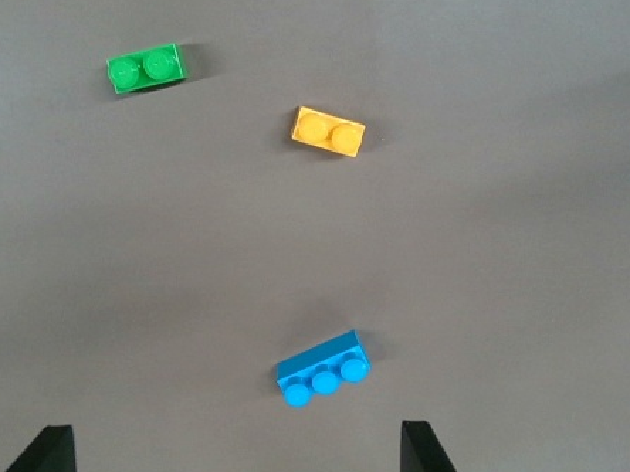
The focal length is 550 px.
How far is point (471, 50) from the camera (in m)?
0.522
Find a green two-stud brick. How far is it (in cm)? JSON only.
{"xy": [152, 67], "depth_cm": 46.9}
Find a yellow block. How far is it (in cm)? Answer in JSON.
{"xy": [322, 131], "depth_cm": 49.5}
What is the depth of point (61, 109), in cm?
52.9
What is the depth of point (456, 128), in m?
0.541
